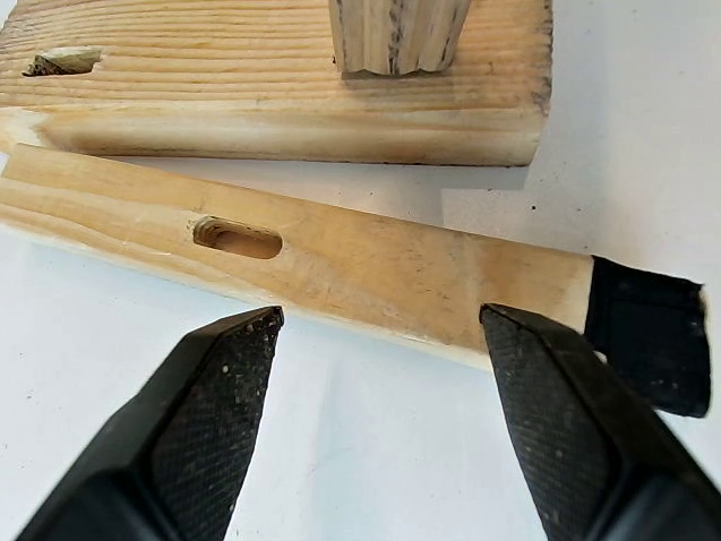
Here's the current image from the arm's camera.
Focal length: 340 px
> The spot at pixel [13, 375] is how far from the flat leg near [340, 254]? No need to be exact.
~15cm
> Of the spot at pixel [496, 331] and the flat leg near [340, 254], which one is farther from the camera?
the flat leg near [340, 254]
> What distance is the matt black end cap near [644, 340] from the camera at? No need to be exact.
~10cm
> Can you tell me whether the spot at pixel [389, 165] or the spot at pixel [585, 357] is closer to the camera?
the spot at pixel [585, 357]
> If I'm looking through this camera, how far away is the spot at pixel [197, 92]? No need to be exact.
~15cm
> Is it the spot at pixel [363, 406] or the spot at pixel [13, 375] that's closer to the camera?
the spot at pixel [363, 406]
